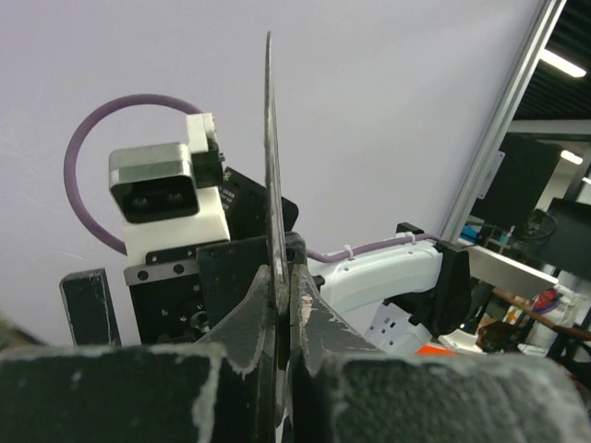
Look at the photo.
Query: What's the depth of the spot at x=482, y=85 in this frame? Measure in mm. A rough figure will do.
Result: 769
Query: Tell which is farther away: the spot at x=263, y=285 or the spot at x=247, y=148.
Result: spot at x=247, y=148
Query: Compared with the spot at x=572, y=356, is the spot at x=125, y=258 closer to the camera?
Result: Yes.
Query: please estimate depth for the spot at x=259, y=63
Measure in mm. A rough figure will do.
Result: 687
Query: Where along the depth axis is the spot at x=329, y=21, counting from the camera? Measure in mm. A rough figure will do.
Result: 693
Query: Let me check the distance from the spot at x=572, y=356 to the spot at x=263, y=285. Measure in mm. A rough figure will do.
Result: 4117
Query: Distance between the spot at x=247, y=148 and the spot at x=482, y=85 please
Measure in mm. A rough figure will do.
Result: 469
